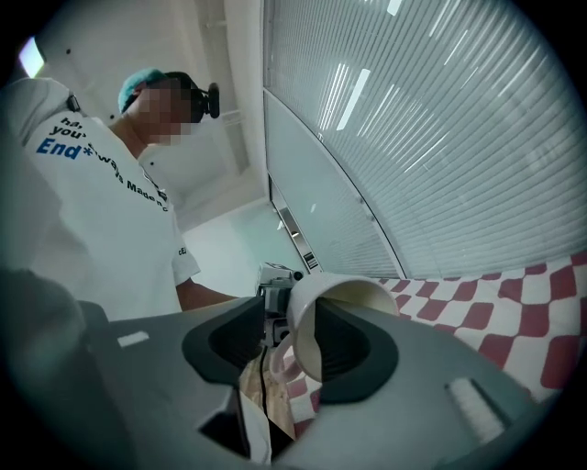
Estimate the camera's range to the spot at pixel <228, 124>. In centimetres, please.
186.8 cm
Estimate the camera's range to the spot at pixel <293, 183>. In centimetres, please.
138.5 cm
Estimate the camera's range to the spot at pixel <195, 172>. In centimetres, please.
234.3 cm
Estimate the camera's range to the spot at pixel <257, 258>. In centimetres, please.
268.8 cm
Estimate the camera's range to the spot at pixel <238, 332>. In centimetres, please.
6.6 cm
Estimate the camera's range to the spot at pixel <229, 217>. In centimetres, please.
286.1 cm
